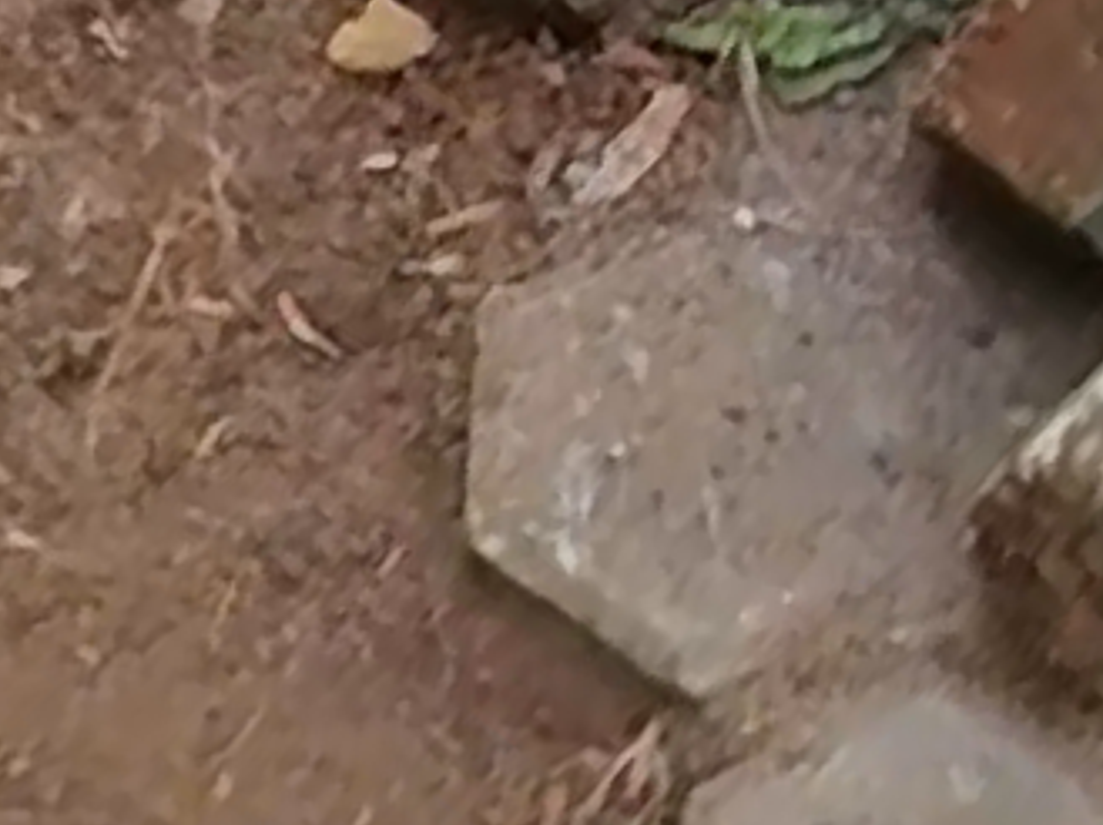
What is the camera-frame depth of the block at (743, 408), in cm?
45.4
